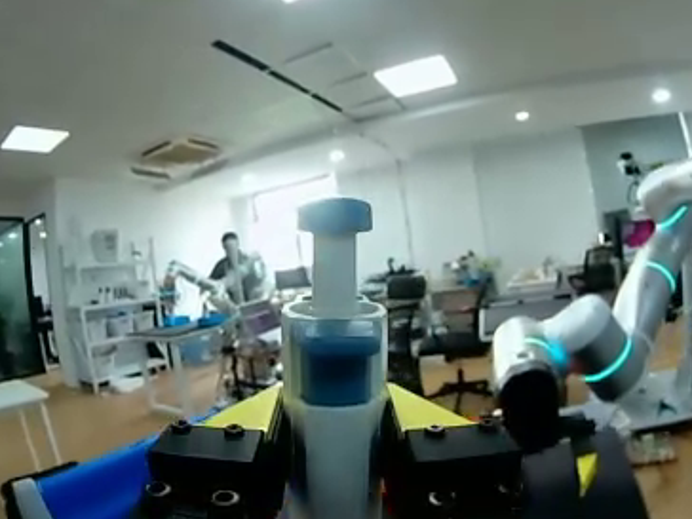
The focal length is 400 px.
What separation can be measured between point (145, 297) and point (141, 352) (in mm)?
1382

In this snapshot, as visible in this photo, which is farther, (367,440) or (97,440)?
(97,440)

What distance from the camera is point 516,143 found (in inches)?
193.00

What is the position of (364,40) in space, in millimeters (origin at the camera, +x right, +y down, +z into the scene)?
(136, -1512, 2511)

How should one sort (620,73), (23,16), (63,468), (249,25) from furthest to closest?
(620,73) > (249,25) > (23,16) > (63,468)

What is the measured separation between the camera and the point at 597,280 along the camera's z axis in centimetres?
404.4

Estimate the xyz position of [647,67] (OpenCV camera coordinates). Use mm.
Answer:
(3030, -1847, 2843)

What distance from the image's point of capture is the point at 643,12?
6.360 feet

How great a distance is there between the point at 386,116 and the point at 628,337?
151.51 inches

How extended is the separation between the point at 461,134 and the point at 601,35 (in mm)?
2392

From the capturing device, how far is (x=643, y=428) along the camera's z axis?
1570mm

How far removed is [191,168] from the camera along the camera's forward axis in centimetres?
480.5

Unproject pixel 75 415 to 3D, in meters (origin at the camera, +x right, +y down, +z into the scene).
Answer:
(-2.506, 1.503, 2.957)

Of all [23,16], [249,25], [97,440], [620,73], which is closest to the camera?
[23,16]

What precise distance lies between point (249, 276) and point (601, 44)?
12.078ft

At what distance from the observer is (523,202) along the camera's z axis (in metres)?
4.906

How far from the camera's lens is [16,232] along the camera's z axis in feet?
14.216

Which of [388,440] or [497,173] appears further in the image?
[497,173]

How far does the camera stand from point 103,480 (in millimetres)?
293

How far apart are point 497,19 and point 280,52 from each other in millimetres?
1537

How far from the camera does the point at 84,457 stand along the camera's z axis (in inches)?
85.29

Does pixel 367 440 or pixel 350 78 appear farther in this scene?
pixel 350 78

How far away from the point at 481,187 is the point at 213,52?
389.4cm
